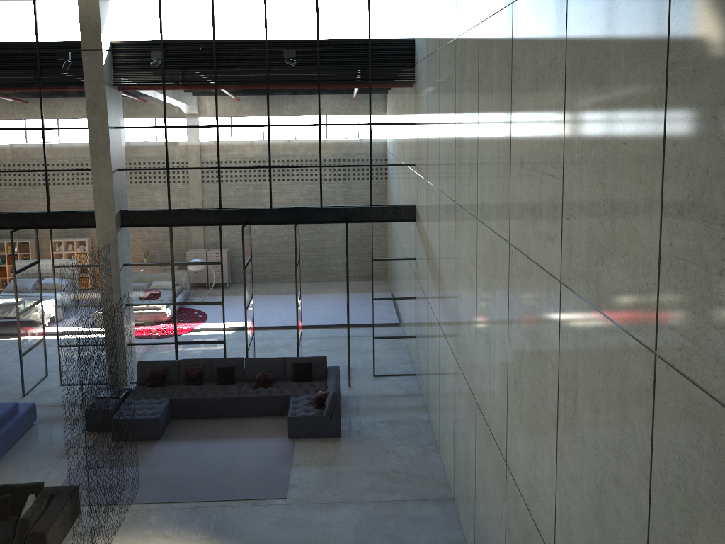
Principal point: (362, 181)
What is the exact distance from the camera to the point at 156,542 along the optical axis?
28.1 feet

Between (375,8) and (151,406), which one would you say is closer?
(151,406)

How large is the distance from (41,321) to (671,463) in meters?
13.9

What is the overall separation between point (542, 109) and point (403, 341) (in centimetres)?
974

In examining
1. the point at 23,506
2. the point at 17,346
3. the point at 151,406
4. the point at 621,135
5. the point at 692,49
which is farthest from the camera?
the point at 17,346

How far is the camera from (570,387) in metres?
4.51

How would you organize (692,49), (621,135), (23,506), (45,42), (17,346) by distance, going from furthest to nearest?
(17,346)
(45,42)
(23,506)
(621,135)
(692,49)

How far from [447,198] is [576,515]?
5.45 meters

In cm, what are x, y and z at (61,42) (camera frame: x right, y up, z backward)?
(-620, 285, -1279)

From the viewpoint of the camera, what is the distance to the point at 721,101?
2.68 m

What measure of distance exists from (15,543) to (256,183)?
738 centimetres

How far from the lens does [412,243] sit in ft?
44.5

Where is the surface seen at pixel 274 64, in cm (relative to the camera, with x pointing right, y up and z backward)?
(-185, 246, -1304)

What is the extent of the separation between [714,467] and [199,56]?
39.3 ft

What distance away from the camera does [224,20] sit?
12897 mm

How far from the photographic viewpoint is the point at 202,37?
509 inches

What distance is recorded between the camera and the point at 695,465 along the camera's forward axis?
9.58 ft

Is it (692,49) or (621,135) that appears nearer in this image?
(692,49)

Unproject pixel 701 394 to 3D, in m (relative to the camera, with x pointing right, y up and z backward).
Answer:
(1.56, -0.98, -2.86)

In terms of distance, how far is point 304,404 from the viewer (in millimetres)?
11622

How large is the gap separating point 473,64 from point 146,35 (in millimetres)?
8058

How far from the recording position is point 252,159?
13231mm

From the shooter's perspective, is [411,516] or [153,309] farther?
[153,309]
